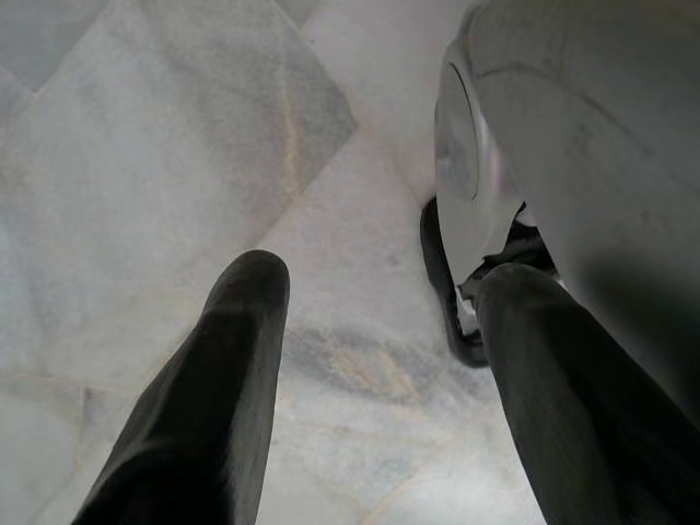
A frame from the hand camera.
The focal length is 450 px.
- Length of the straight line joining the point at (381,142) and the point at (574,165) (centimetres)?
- 43.4cm.
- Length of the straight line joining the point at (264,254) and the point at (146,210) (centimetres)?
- 51.2cm.
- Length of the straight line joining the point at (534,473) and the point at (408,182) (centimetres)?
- 46.3cm.
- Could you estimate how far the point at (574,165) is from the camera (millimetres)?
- 101mm.
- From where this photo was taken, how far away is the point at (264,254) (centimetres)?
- 10.3cm.
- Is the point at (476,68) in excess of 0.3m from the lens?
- No.
